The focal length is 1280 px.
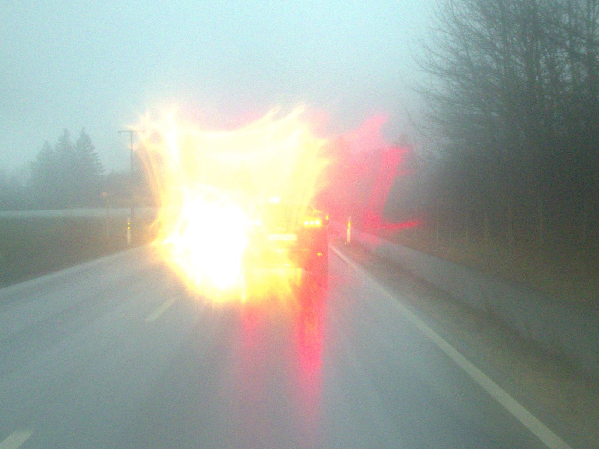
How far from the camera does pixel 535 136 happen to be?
1514 inches

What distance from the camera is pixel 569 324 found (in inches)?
544

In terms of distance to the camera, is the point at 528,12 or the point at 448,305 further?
the point at 528,12

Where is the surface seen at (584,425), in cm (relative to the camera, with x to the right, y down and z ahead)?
(207, 145, 933)

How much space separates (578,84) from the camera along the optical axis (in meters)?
35.8

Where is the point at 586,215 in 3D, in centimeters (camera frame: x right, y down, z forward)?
(797, -24, 3568)

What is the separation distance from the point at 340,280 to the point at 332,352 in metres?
1.32

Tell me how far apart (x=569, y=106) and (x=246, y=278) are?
58.0 ft

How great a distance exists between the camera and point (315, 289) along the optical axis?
23546 millimetres

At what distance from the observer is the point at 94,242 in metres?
62.5

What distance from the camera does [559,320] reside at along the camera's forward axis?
13879 mm

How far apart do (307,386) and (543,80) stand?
15.5m

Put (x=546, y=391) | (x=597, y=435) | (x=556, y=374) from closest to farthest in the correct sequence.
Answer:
(x=597, y=435) → (x=546, y=391) → (x=556, y=374)

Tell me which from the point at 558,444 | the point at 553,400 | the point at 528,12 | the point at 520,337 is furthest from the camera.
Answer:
the point at 528,12

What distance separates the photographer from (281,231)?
76.7ft

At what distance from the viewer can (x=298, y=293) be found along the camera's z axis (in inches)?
935

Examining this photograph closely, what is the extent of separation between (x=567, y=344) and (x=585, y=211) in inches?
897

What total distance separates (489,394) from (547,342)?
4.22 metres

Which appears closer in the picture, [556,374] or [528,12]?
[556,374]

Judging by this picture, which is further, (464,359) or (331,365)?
(331,365)

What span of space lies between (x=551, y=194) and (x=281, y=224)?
16.0 metres

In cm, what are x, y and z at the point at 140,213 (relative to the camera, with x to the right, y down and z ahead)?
(-624, -43, 5040)

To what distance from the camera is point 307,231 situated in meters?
23.4
